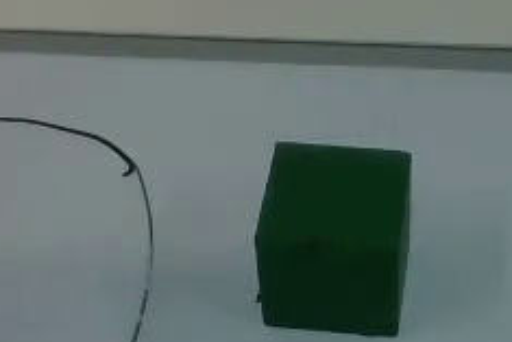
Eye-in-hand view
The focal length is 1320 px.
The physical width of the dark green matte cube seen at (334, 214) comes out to 5.1 cm.
